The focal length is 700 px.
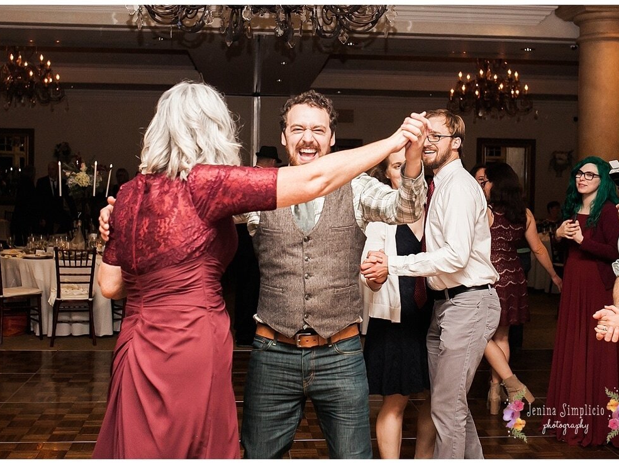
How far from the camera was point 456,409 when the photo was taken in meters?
2.78

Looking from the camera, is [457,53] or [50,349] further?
[457,53]

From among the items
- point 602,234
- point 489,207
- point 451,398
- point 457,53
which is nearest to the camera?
point 451,398

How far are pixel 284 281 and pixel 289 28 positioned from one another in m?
2.95

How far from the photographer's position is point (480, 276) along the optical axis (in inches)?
113

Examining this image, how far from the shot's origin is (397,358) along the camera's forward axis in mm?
2972

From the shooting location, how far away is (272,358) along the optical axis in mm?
2195

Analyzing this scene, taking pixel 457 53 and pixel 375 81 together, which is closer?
pixel 457 53

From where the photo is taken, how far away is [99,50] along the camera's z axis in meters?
10.9

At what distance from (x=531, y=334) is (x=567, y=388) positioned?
3312 millimetres

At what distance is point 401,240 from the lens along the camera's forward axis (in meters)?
3.05

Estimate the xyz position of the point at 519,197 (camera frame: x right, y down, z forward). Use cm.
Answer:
(135, -22, 453)

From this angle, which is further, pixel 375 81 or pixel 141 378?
pixel 375 81

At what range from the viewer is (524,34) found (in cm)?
771

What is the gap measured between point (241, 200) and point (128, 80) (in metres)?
11.5

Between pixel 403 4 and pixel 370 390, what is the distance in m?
4.69

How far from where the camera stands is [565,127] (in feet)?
49.7

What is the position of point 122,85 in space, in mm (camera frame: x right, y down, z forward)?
(-3442, -2702, 12933)

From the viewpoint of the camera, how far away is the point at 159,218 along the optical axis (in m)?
1.76

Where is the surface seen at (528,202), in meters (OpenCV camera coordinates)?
(4.73, -0.64, 15.19)

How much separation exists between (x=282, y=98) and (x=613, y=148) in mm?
7299

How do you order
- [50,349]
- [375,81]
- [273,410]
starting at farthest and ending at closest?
[375,81] → [50,349] → [273,410]

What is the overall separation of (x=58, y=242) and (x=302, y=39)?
132 inches
